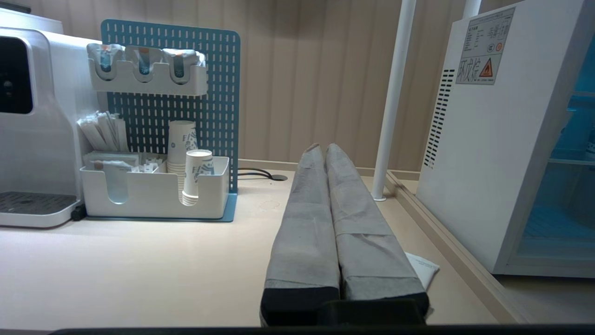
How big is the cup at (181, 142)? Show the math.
Actual size ≈ 9.7 cm
Edges: (181, 165), (183, 120)
Size in the image = sqrt((183 - 181)^2 + (165 - 120)^2) = 45 px
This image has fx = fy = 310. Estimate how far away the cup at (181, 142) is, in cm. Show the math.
Distance from the camera = focal length * actual size / size in the image = 310 * 9.7 / 45 = 66.8 cm
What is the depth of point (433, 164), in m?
0.747
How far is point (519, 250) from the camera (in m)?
0.530
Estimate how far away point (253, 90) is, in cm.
95.3
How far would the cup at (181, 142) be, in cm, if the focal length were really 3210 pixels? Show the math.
Distance from the camera = focal length * actual size / size in the image = 3210 * 9.7 / 45 = 691.9 cm
